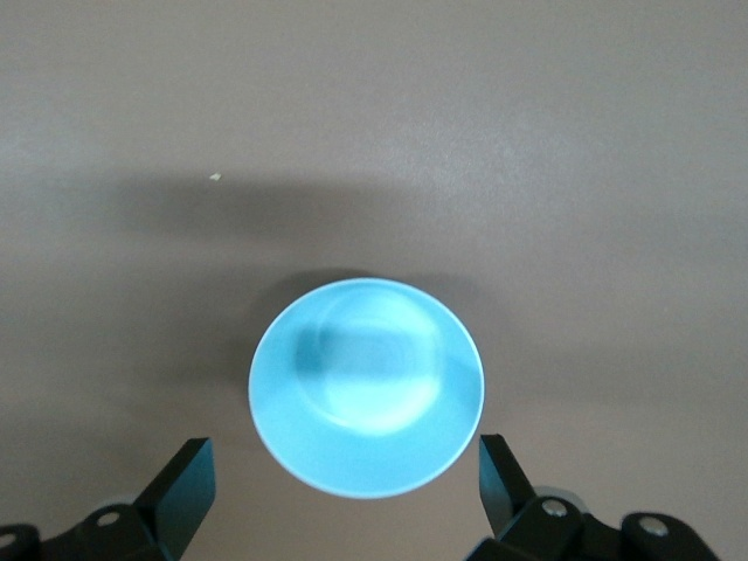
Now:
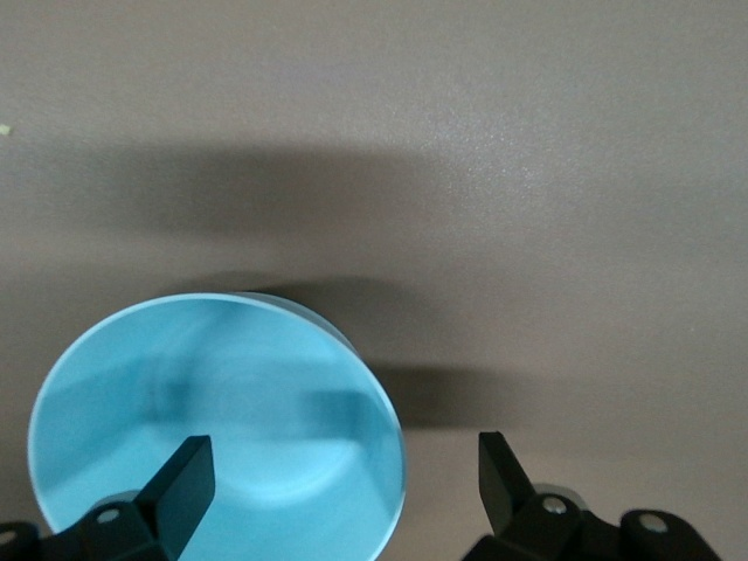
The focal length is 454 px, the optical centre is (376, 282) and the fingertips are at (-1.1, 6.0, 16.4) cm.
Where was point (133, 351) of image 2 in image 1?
[307, 318]
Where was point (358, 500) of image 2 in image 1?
[446, 418]
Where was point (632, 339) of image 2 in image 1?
[624, 316]
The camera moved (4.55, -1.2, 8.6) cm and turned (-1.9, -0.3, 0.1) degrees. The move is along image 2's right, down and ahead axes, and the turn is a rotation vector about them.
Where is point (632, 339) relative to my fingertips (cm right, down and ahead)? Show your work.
Same point in image 1: (624, 316)
Lens distortion: small
Corrected for the turn = (624, 316) rotated by (1.9, 0.3, -0.1) degrees = (627, 301)
Shift in y = 301 - 339 = -38 px
Pixels from centre = 301 - 282 = 19 px
Depth = (focal length × move down - pixels from centre × move ahead) / shift = (454 × (-1.2) - 19 × 8.6) / (-38) = (-544.8 - 163.4) / (-38) = -708.2 / (-38) = 18.6 cm
Right of the camera = (x - centre x) × depth / focal length = (632 - 376) × 18.6 / 454 = 10.5 cm
Down from the camera = (y - centre y) × depth / focal length = (339 - 282) × 18.6 / 454 = 2.3 cm
From the fingertips = (right, down, depth) - fingertips = (10.5, 2.3, 18.6) - (-1.1, 6.0, 16.4) = (11.6, -3.7, 2.2) cm
Would closing now pinch that exact spot? no
